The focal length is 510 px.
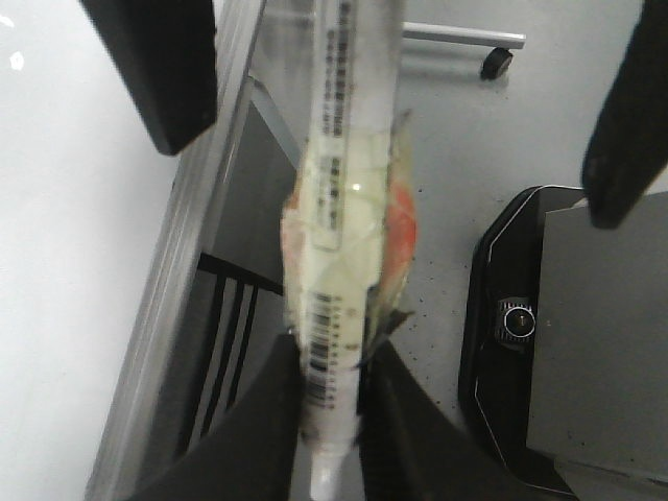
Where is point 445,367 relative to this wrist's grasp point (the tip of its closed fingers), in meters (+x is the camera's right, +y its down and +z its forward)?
(0.208, 0.227, 0.855)

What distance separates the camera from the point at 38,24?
201 millimetres

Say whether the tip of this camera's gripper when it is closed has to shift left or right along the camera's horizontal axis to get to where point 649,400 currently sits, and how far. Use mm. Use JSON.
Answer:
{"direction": "right", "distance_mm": 323}

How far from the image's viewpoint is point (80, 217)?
212 mm

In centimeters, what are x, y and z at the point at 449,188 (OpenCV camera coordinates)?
(23.1, -8.3, 104.0)

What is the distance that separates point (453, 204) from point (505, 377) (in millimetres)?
353

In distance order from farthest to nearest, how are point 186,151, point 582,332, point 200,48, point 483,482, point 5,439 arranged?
point 582,332, point 186,151, point 5,439, point 200,48, point 483,482

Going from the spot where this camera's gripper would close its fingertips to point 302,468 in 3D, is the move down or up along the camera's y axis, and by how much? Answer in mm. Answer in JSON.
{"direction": "down", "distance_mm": 25}

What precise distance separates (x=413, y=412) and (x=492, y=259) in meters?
0.857

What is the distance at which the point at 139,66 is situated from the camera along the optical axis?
0.096m

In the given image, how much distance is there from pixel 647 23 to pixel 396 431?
71mm

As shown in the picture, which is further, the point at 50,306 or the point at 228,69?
the point at 228,69

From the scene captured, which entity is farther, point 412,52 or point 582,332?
point 412,52

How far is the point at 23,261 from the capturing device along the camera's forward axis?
198mm

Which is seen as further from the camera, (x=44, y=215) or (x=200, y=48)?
(x=44, y=215)

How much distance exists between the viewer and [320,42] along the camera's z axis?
0.277 feet

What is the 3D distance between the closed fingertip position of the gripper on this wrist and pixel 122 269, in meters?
0.142

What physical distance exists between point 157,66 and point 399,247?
2.27 inches

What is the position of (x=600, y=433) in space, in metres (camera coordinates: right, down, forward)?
(0.306, 0.235, 0.599)

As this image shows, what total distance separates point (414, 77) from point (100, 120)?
956 mm

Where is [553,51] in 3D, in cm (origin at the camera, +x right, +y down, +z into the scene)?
(45.3, -36.8, 107.6)

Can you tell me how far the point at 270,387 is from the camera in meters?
0.088

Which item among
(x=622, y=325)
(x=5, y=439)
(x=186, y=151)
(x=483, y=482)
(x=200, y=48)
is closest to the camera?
(x=483, y=482)

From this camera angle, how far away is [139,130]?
22.9cm

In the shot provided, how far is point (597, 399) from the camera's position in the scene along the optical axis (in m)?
0.614

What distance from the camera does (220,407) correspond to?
418 mm

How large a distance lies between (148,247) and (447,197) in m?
0.865
